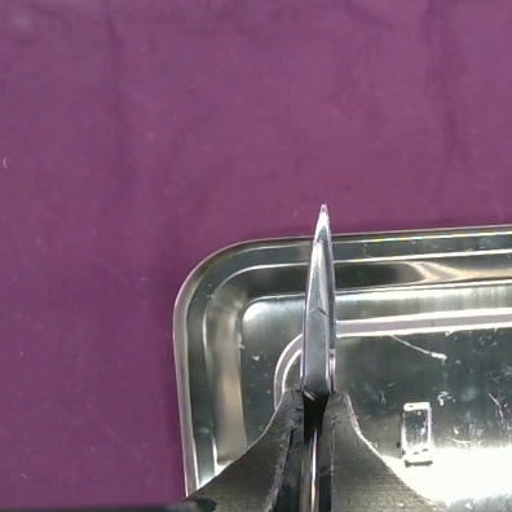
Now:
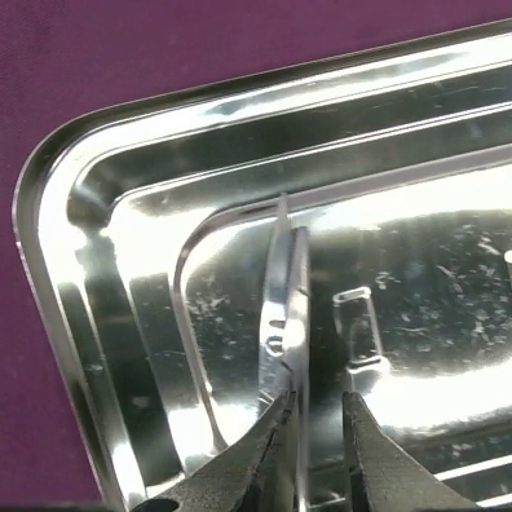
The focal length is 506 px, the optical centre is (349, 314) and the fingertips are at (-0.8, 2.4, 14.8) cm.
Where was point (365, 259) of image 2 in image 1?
[431, 379]
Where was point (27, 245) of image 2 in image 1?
[178, 328]
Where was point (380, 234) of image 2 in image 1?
[446, 362]
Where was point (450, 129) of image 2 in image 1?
out of view
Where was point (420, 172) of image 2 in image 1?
[484, 319]
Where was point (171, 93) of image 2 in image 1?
[294, 236]
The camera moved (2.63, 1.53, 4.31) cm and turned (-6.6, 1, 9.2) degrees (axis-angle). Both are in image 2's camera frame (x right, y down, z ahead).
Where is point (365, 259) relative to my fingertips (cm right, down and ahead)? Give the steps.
In image 1: (431, 379)
Lens distortion: small
Without the rotation = (431, 379) rotated by (6.6, -1, -9.2) degrees = (426, 307)
Parallax in x = 426 - 365 = 61 px
Pixels from centre = 426 - 349 = 77 px
Depth = (focal length · move right - pixels from centre · move ahead) / parallax = (506 · 2.63 - 77 · 4.31) / 61 = (1330.78 - 331.87) / 61 = 998.91 / 61 = 16.4 cm
Right of the camera = (x - centre x) · depth / focal length = (365 - 349) · 16.4 / 506 = 0.5 cm
Down from the camera = (y - centre y) · depth / focal length = (259 - 314) · 16.4 / 506 = -1.8 cm
From the fingertips = (right, down, depth) - fingertips = (0.5, -1.8, 16.4) - (-0.8, 2.4, 14.8) = (1.3, -4.2, 1.6) cm
Between the fingers? no
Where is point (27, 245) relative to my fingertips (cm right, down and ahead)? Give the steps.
In image 1: (178, 328)
Lens distortion: small
Without the rotation = (178, 328) rotated by (6.6, -1, -9.2) degrees = (168, 298)
Parallax in x = 168 - 27 = 141 px
Pixels from centre = 168 - 349 = -181 px
Depth = (focal length · move right - pixels from centre · move ahead) / parallax = (506 · 2.63 - (-181) · 4.31) / 141 = (1330.78 - (-780.11)) / 141 = 2110.89 / 141 = 15.0 cm
Right of the camera ≈ -9.7 cm
Down from the camera ≈ -2.1 cm
From the fingertips = (right, down, depth) - fingertips = (-9.7, -2.1, 15.0) - (-0.8, 2.4, 14.8) = (-8.9, -4.5, 0.2) cm
Between the fingers? no
